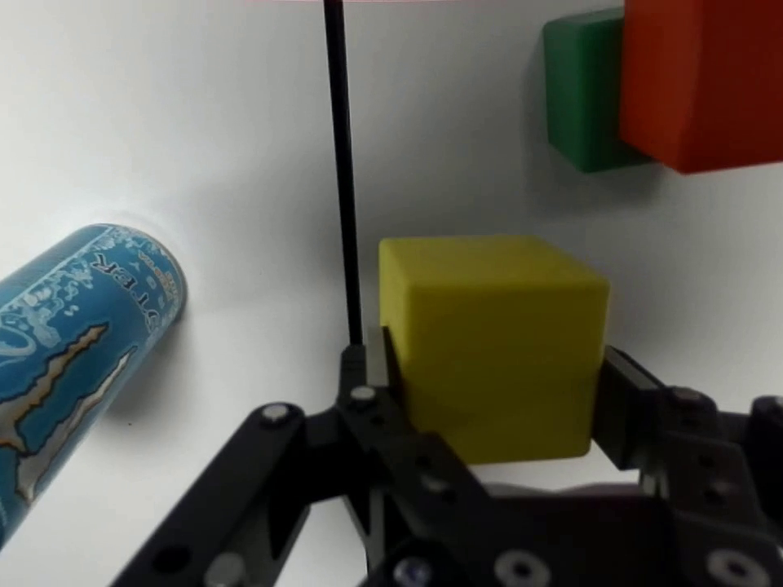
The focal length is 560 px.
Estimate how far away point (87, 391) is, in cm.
20.3
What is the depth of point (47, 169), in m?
0.267
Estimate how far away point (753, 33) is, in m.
0.134
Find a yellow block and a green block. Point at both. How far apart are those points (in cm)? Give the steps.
Yellow block: pixel (494, 306), depth ≈ 13.6 cm
Green block: pixel (585, 35), depth ≈ 18.1 cm
Offset in the image plane ≈ 9.6 cm
Depth offset = 18.1 - 13.6 = 4.5 cm
Distance = sqrt(offset in the image plane^2 + depth offset^2) = sqrt(9.6^2 + 4.5^2) = 10.6 cm
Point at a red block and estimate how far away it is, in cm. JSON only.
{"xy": [758, 76], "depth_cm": 13.8}
